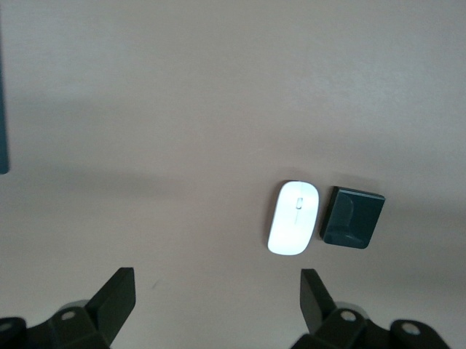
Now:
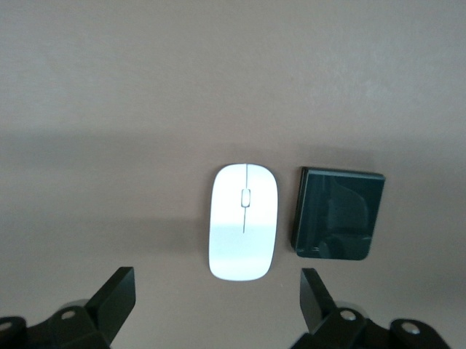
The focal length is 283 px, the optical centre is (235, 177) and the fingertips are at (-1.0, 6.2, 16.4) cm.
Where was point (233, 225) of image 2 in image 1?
[289, 219]
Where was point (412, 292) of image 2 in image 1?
[394, 276]
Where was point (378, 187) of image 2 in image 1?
[380, 204]
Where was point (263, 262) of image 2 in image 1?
[302, 244]
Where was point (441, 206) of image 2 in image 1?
[419, 220]
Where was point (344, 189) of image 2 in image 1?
[357, 203]
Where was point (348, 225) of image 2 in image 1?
[357, 226]
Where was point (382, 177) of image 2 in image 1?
[383, 198]
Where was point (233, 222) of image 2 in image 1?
[289, 217]
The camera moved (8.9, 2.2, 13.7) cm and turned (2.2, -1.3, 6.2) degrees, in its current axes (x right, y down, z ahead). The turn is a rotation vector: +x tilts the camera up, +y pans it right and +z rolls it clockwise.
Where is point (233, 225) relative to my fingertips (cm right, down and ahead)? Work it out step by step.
Same point in image 1: (289, 219)
Lens distortion: small
Corrected for the turn = (289, 219) rotated by (-2.2, 1.3, -6.2) degrees = (301, 224)
Parallax in x = 301 - 233 = 68 px
Pixels from centre = 301 - 235 = 66 px
Depth = (focal length * move right - pixels from centre * move ahead) / parallax = (283 * 8.9 - 66 * 13.7) / 68 = (2518.7 - 904.2) / 68 = 1614.5 / 68 = 23.7 cm
Right of the camera = (x - centre x) * depth / focal length = (233 - 235) * 23.7 / 283 = -0.2 cm
Down from the camera = (y - centre y) * depth / focal length = (225 - 177) * 23.7 / 283 = 4.0 cm
Offset = (right, down, depth) - fingertips = (-0.2, 4.0, 23.7) - (-1.0, 6.2, 16.4) = (0.8, -2.2, 7.3) cm
Would the fingertips close on that exact spot? no
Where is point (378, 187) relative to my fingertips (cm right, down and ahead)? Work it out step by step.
Same point in image 1: (380, 204)
Lens distortion: small, but the parallax is too slight for a reliable depth
Estimated depth ≈ 24.8 cm
Right of the camera ≈ 12.7 cm
Down from the camera ≈ 0.8 cm
Offset = (right, down, depth) - fingertips = (12.7, 0.8, 24.8) - (-1.0, 6.2, 16.4) = (13.7, -5.4, 8.4) cm
Would the fingertips close on that exact spot? no
